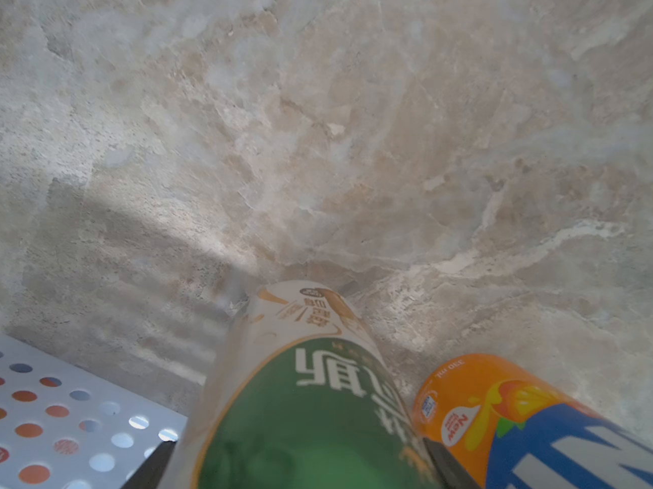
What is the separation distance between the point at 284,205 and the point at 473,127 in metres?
0.10

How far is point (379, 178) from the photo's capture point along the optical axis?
0.582 ft

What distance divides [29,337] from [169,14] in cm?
17.4

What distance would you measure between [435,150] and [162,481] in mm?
169

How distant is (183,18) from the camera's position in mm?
168

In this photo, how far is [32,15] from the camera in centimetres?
16.3

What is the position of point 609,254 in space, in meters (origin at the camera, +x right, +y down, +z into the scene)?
(0.143, 0.005, 0.187)

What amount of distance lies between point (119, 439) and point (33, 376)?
53 millimetres

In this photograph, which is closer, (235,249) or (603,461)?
(603,461)

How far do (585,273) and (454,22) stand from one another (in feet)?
0.44

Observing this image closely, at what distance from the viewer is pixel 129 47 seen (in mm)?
167

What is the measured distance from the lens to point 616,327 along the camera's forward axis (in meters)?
0.19

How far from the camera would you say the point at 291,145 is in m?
0.17

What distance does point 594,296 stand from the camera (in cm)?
18.7

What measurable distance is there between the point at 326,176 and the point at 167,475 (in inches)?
5.43

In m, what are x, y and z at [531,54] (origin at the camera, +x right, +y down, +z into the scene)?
(0.100, -0.087, 0.181)

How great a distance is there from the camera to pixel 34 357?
157mm

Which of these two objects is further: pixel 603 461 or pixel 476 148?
pixel 476 148

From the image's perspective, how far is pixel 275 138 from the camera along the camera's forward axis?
173mm

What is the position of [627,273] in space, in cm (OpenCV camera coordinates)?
(15.3, 1.5, 18.8)

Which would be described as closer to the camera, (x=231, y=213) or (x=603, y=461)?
(x=603, y=461)
